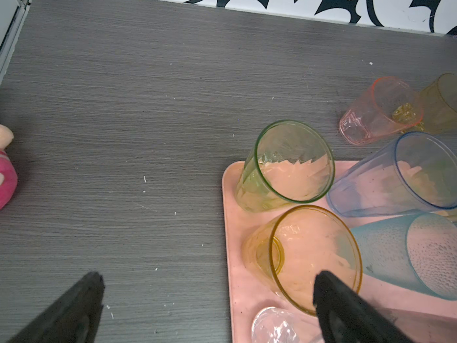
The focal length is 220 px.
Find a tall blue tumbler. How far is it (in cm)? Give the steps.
Position in the image: (379, 183)
Edges: (391, 142), (399, 214)
Size in the image = √((399 - 391)² + (214 - 142)²) = 72 px
True size ≈ 8.0 cm
Depth = focal length × true size / size in the image = 220 × 8.0 / 72 = 24.4 cm
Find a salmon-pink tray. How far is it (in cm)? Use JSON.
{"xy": [252, 297], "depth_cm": 29.6}
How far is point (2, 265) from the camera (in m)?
0.279
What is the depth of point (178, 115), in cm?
38.6
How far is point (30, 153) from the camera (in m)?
0.332
